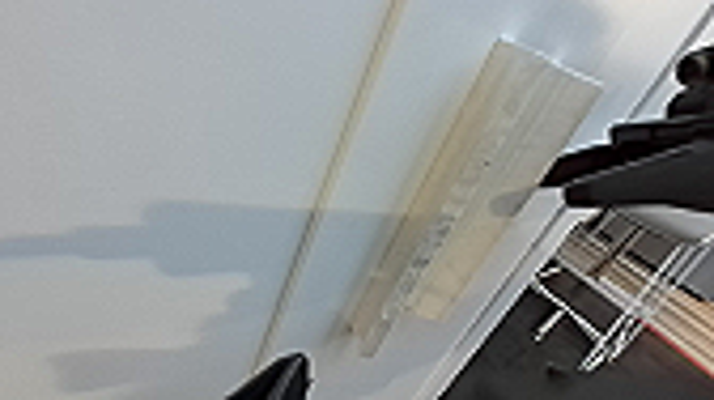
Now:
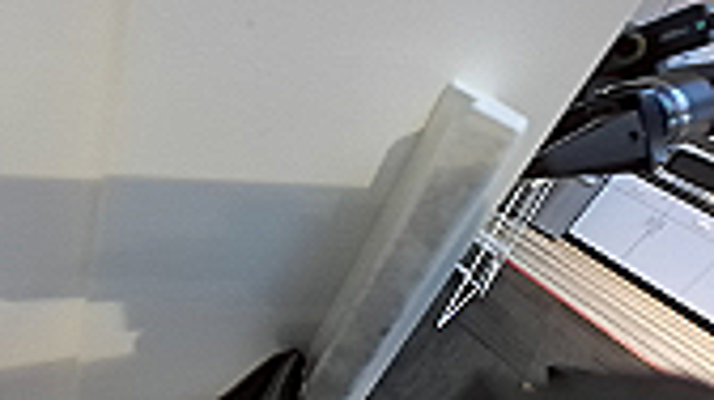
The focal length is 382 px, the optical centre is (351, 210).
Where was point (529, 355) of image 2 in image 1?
out of view
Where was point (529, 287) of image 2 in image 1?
[671, 356]
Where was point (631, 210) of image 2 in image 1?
out of view
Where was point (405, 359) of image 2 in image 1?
out of view
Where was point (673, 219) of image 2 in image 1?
out of view
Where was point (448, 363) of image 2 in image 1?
out of view
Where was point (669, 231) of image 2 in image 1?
out of view
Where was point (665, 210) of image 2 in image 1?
out of view
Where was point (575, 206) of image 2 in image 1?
out of view
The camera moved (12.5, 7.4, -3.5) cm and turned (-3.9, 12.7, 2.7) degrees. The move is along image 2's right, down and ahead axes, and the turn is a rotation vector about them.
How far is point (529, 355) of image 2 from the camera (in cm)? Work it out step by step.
Match in image 1: out of view, so can't triangulate
Estimated depth ≈ 194.2 cm
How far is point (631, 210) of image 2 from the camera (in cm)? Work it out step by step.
Match in image 1: out of view, so can't triangulate
Estimated depth ≈ 377.6 cm
